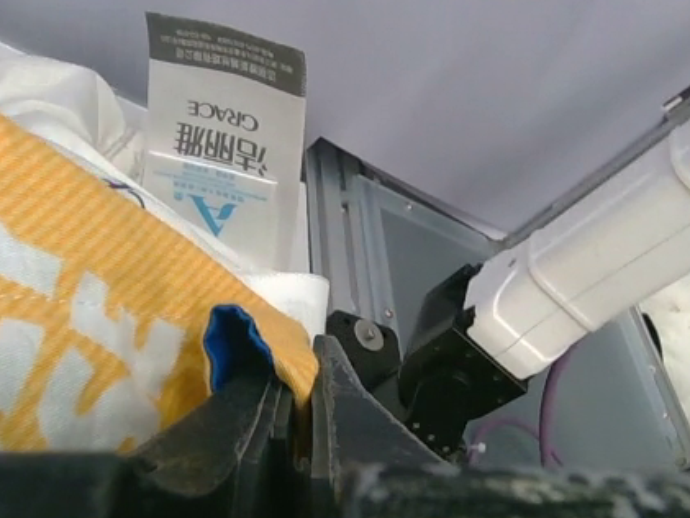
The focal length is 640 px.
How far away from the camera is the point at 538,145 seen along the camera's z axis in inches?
25.95

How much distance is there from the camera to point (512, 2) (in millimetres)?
528

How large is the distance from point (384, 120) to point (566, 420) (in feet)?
1.174

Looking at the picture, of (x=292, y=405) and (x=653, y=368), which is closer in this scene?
(x=292, y=405)

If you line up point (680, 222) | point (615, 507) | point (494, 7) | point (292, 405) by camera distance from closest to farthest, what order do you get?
1. point (615, 507)
2. point (292, 405)
3. point (680, 222)
4. point (494, 7)

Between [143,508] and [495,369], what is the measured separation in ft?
1.160

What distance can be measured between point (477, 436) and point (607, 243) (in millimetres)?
280

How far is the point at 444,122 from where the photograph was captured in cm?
62.5

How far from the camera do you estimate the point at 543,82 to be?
1.959 feet

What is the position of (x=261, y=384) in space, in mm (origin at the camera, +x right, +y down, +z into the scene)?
(-14, 21, 106)

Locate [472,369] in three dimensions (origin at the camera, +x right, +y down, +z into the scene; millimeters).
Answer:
(74, 65, 379)

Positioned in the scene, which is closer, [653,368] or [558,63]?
[558,63]

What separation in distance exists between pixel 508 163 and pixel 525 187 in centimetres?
4.8

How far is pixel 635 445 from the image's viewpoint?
722 mm

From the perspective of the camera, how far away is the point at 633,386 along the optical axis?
800 millimetres

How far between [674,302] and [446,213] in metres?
0.516

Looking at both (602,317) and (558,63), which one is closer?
(602,317)

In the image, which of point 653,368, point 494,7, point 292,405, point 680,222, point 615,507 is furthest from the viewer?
point 653,368

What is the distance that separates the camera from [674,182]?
0.298 m

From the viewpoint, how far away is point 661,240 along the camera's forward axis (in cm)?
31.2

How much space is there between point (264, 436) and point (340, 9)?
19.38 inches

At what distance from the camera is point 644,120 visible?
644 millimetres

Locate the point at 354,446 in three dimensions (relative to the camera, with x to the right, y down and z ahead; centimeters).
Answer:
(0.1, 2.4, 8.1)
